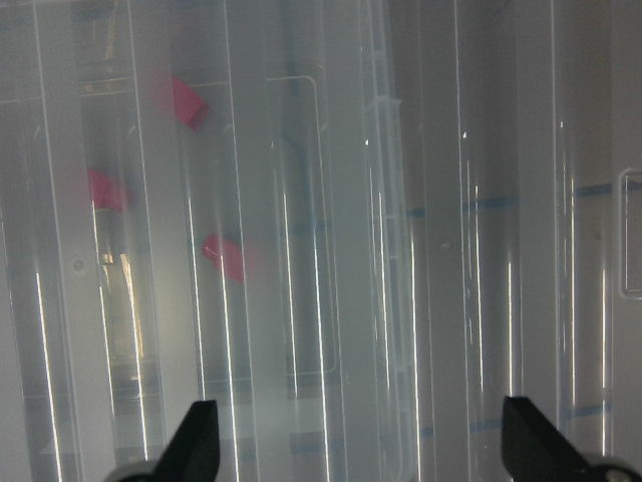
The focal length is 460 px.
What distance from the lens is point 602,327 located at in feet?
1.040

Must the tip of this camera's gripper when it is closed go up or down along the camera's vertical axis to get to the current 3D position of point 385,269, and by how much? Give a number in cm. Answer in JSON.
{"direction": "up", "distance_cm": 3.9}

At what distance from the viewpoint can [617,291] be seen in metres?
0.315

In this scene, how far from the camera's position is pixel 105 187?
0.299 metres

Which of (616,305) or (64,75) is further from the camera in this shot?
(616,305)

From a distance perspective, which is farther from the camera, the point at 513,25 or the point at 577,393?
the point at 577,393

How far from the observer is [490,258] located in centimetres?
31.2

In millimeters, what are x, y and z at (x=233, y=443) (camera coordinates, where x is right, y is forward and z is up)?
(-64, 317, -141)

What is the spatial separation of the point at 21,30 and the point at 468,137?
29.3 cm

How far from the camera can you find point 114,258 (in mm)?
302

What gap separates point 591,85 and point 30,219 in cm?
37.5

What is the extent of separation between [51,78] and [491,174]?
0.289 m

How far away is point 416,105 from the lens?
0.301 m

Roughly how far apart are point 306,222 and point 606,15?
23.5 centimetres

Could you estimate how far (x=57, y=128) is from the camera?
0.295 m

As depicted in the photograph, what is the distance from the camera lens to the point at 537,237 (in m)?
0.311

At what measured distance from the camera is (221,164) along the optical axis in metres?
0.300

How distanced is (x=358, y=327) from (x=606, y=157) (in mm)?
200

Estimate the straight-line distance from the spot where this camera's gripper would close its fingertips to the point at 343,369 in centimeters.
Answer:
15.9

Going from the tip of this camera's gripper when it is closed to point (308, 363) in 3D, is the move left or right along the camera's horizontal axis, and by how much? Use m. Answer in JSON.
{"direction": "left", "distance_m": 0.023}

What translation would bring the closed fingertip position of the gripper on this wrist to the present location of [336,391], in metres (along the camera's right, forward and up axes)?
(-0.004, 0.157, -0.045)

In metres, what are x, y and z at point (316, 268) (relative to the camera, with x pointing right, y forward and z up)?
(-0.007, 0.309, -0.020)

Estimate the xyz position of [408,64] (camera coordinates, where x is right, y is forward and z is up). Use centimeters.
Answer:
(5.3, 29.9, 11.2)

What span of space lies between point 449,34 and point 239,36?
0.442 feet
